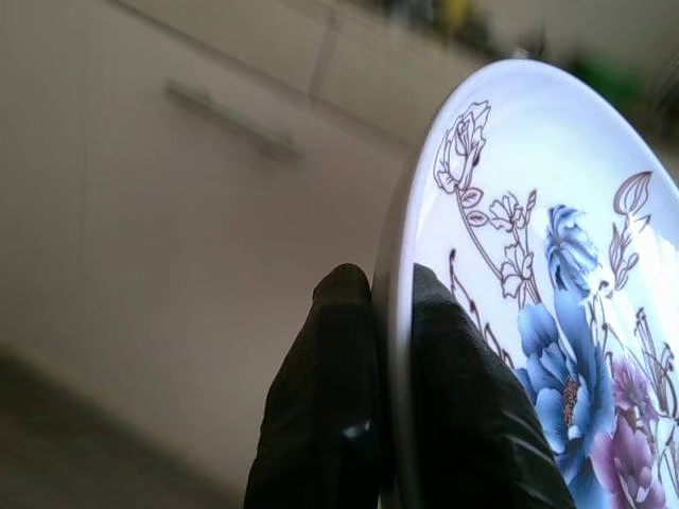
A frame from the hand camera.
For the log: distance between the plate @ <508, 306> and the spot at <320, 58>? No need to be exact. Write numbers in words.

twelve inches

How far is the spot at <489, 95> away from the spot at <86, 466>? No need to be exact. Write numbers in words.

forty inches

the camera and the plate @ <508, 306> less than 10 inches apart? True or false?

true

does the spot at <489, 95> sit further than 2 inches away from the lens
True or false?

true

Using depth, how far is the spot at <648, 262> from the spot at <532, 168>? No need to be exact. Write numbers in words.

three inches

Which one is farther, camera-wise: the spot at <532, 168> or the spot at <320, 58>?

the spot at <320, 58>

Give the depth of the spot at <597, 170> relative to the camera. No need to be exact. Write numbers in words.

seven inches

